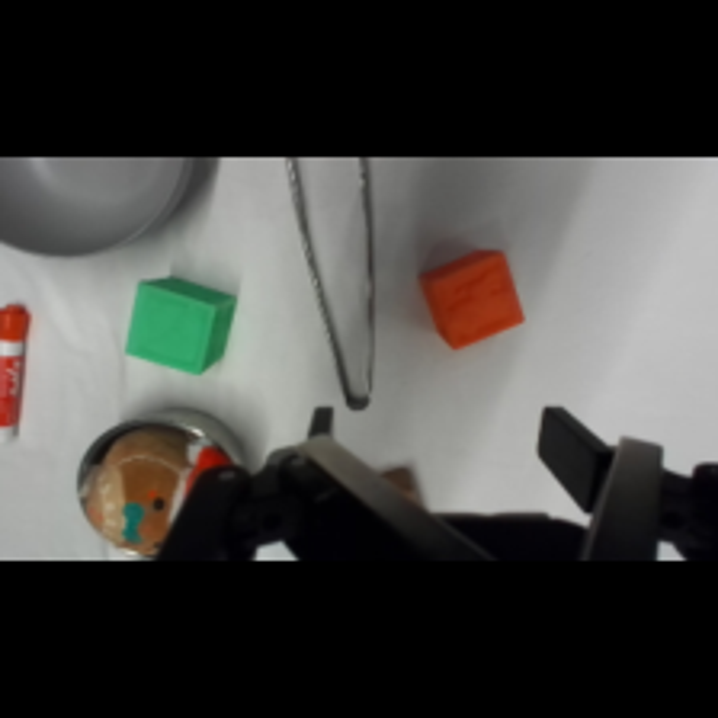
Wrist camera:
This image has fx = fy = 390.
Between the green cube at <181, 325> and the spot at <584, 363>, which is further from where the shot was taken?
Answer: The spot at <584, 363>
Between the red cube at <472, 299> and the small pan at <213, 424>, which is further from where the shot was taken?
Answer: The small pan
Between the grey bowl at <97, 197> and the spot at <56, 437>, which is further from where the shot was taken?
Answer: The spot at <56, 437>
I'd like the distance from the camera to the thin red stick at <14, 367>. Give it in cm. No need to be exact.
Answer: 33 centimeters
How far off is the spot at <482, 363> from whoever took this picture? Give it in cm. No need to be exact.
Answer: 34 centimeters
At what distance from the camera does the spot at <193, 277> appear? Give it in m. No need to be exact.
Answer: 0.32 meters
